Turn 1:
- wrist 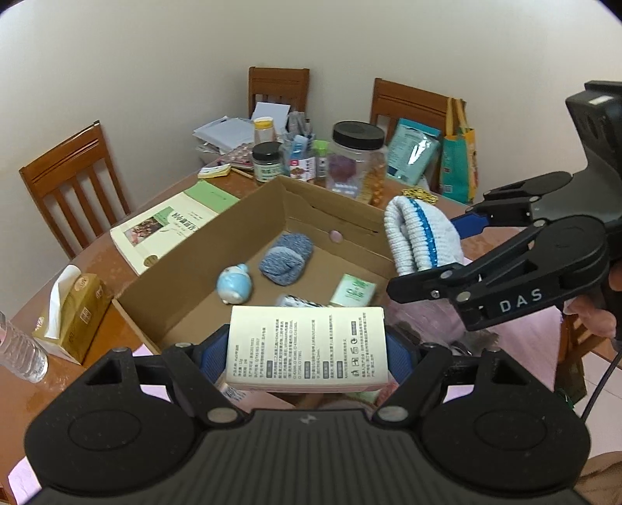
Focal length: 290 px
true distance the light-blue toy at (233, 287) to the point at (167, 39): 124.4 centimeters
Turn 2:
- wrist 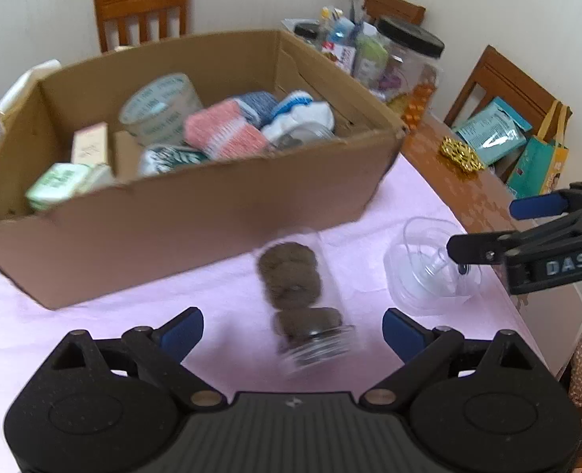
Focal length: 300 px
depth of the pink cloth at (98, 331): 17.2 centimeters
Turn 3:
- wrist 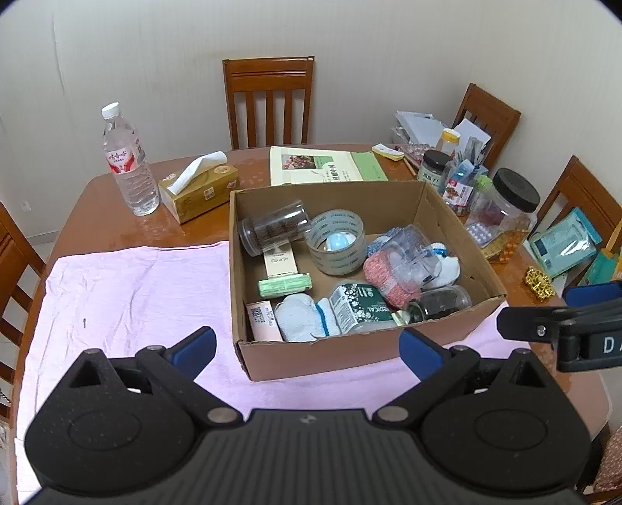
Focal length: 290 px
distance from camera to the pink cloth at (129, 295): 35.6 centimeters
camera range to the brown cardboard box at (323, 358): 26.5 centimeters
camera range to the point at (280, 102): 114.4 centimeters
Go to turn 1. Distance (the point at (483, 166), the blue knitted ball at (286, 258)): 100.3 centimeters
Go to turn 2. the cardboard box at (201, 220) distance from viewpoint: 16.8 centimeters
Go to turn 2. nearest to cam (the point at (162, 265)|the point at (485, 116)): the point at (162, 265)
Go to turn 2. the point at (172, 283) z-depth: 20.5 centimeters
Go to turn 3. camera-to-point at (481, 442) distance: 4.4 centimeters
